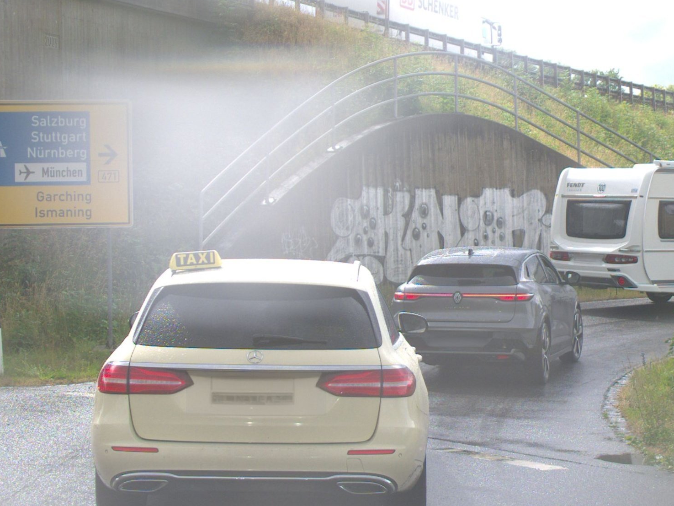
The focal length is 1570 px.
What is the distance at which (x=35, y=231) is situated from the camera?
25.9m

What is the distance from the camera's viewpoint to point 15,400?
53.1ft

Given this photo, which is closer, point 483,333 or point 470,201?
point 483,333

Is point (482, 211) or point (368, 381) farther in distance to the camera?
point (482, 211)

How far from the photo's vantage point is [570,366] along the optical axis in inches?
774

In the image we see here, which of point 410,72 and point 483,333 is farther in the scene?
point 410,72

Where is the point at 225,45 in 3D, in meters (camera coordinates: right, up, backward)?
(-2.40, 4.44, -33.81)

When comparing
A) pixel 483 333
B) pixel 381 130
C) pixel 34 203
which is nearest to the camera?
pixel 483 333

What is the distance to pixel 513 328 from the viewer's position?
1685 centimetres

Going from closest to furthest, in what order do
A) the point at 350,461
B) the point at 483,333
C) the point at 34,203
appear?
the point at 350,461 → the point at 483,333 → the point at 34,203

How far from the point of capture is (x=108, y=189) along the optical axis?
22.3 metres

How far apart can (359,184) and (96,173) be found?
24.3 feet

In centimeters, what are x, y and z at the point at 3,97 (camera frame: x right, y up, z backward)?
(-582, 270, -2751)

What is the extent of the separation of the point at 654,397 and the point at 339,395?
7.70 metres

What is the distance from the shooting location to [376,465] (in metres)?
7.71

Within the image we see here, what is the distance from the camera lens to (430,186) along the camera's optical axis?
30.3 meters

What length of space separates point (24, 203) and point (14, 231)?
17.7ft

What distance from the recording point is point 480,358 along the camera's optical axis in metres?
16.9

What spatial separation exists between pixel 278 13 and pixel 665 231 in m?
11.6

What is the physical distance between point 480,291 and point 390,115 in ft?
44.6

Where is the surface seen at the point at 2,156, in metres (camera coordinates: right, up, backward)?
(-4.72, 1.35, -22.22)

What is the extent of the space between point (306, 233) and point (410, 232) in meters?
3.07

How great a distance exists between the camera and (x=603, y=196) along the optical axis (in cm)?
2746
